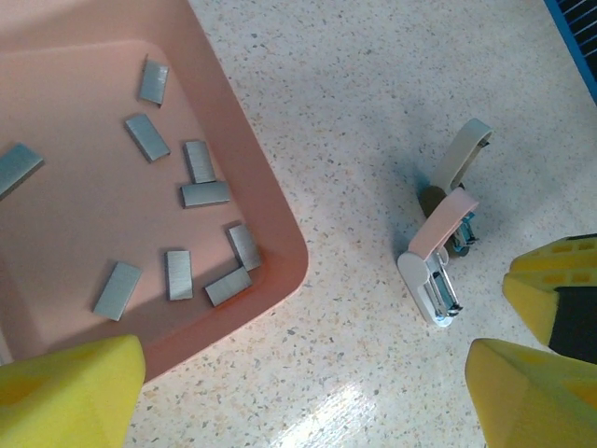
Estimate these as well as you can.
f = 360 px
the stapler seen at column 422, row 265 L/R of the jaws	Right
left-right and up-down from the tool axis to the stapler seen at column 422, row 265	Right 8.4 cm, down 7.2 cm
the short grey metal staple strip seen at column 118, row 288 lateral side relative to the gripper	Left
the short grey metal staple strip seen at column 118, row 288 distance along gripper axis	7.4 cm
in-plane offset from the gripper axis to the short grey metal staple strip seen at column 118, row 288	Left 9.0 cm, down 3.6 cm
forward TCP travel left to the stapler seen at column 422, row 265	15.1 cm
